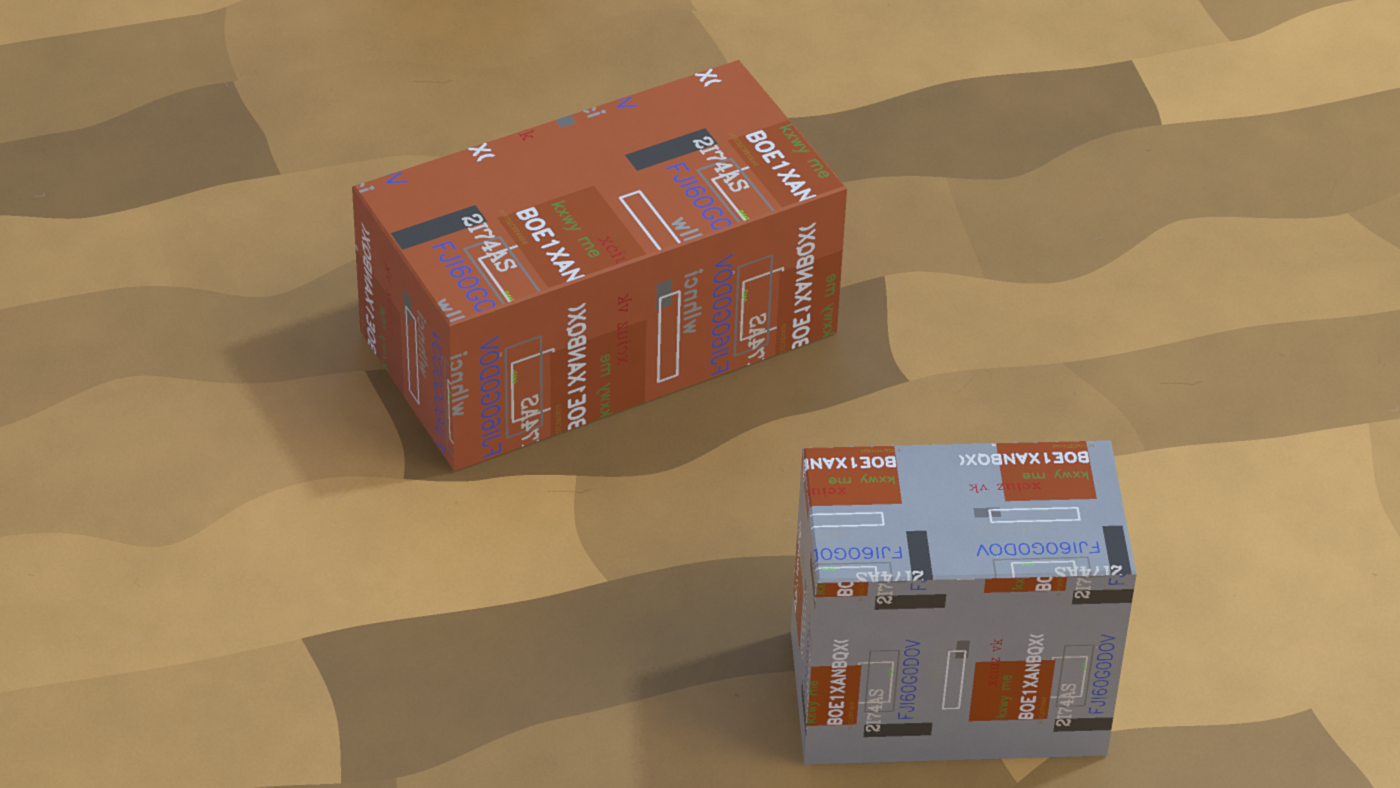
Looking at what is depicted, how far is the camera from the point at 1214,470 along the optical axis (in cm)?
114.9

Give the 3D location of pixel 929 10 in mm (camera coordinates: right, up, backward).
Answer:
(82, 137, -1308)

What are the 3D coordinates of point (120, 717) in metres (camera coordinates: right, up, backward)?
(-0.169, -0.094, -1.067)

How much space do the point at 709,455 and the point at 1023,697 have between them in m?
0.15

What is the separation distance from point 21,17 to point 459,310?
278 millimetres

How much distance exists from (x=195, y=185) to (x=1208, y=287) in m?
0.34

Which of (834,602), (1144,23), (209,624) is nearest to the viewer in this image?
(834,602)

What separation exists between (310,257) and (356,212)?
69mm

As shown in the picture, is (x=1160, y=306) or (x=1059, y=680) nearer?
(x=1059, y=680)

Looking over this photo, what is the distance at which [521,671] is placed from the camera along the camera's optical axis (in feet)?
3.55

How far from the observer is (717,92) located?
1174 mm

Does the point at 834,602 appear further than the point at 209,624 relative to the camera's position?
No

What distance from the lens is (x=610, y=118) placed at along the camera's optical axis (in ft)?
3.82

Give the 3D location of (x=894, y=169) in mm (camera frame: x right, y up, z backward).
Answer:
(66, 77, -1246)

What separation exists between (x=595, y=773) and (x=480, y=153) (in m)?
0.21

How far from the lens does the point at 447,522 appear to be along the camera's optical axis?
44.29 inches

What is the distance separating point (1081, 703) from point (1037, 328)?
182mm

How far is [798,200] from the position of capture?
3.733 ft

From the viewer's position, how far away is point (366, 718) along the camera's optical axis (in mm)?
1069

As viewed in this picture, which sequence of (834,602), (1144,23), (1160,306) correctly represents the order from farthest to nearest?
(1144,23), (1160,306), (834,602)

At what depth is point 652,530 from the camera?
1125mm

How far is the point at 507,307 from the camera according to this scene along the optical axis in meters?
1.10

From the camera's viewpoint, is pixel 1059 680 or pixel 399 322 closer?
pixel 1059 680
